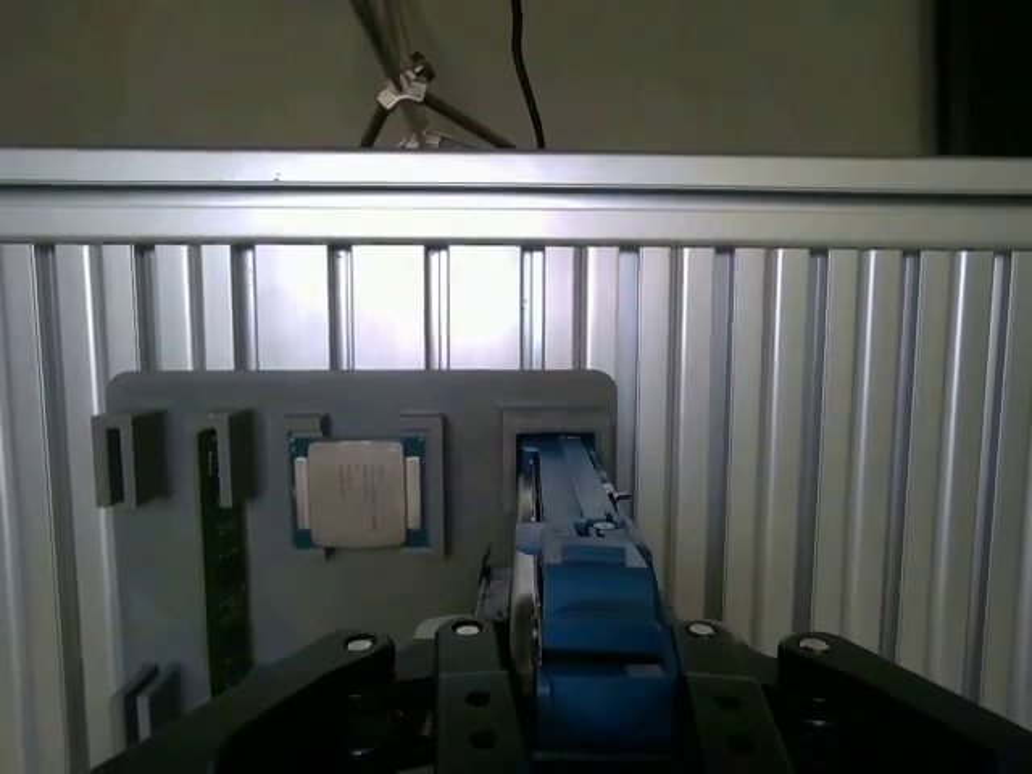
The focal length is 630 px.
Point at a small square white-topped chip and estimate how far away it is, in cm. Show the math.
Position in the image: (357, 476)
Edges: (356, 442), (356, 547)
Size in pixels = 547 - 442 = 105 px
True size ~ 4.1 cm
Distance from the camera = focal length * true size / size in pixels = 630 * 4.1 / 105 = 24.6 cm
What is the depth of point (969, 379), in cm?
27.0
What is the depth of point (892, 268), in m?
0.265
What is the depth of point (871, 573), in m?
0.275
